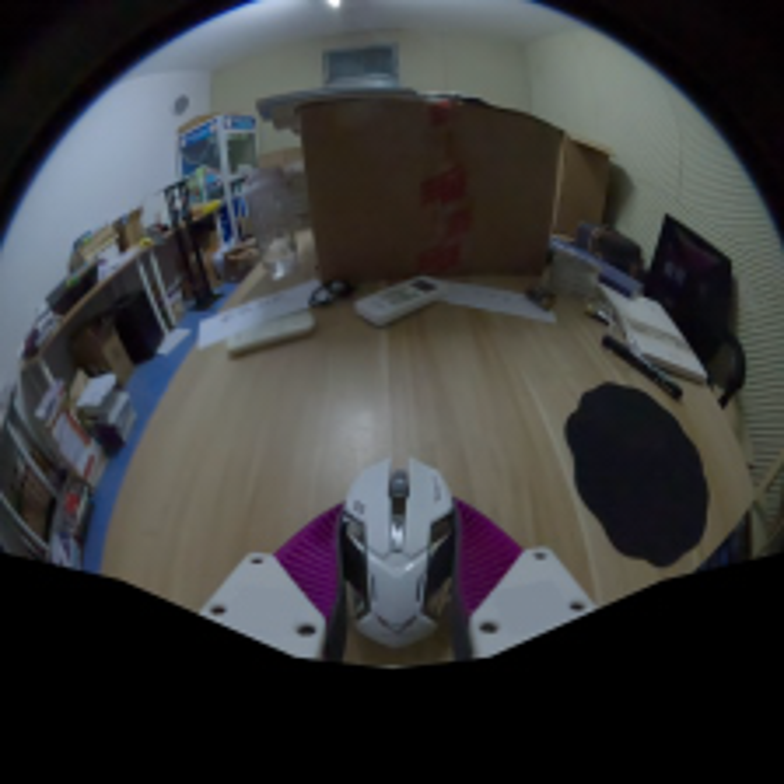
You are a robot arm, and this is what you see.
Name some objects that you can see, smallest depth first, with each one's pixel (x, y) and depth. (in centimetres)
1. cardboard box: [397, 187], 36.9 cm
2. white rectangular device: [295, 323], 37.5 cm
3. white rectangular device: [386, 306], 38.4 cm
4. white paper sheet: [505, 302], 41.9 cm
5. white paper sheet: [260, 309], 43.8 cm
6. cardboard box: [582, 190], 140.5 cm
7. cardboard box: [236, 264], 232.4 cm
8. cardboard box: [288, 155], 232.7 cm

